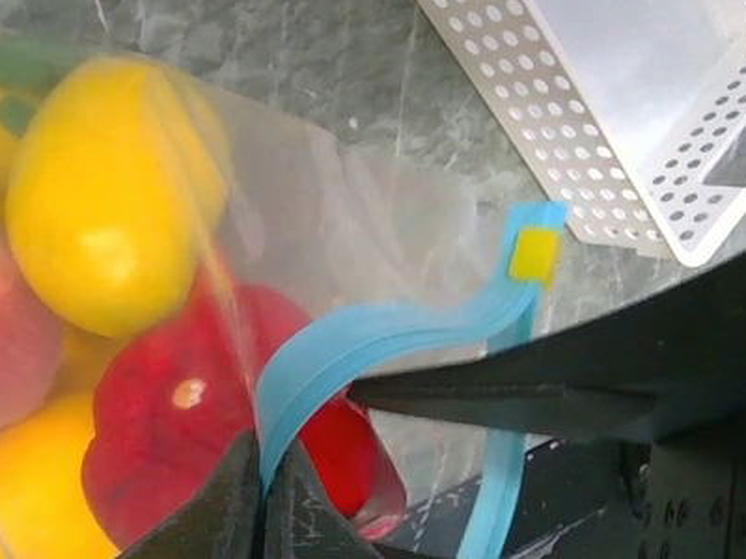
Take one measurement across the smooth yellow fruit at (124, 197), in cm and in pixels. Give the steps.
Physical span ≈ 6.3 cm
Edge pixels: (20, 155), (208, 232)
Span in pixels = √((208 − 20)² + (232 − 155)²) = 203 px
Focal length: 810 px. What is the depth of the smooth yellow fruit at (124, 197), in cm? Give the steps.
Depth = focal length × physical span ÷ span in pixels = 810 × 6.3 ÷ 203 = 25.1 cm
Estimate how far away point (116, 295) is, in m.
0.223
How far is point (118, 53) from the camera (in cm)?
36.4
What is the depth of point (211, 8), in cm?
38.0
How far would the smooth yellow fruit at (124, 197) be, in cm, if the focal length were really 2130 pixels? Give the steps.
Depth = focal length × physical span ÷ span in pixels = 2130 × 6.3 ÷ 203 = 66.1 cm
